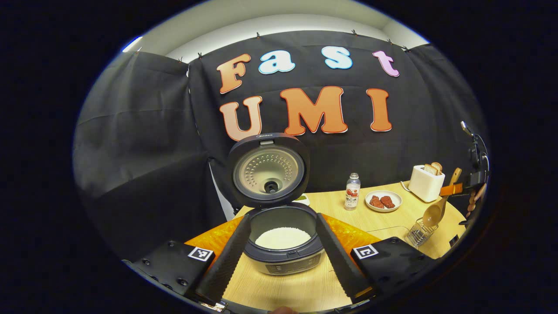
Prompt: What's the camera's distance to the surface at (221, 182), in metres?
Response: 1.072

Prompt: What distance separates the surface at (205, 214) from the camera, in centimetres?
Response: 88.6

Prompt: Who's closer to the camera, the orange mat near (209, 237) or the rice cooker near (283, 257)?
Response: orange mat

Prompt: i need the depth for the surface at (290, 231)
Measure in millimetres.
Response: 431

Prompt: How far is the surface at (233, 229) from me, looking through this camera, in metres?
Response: 0.108

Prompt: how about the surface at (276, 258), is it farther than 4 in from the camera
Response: Yes

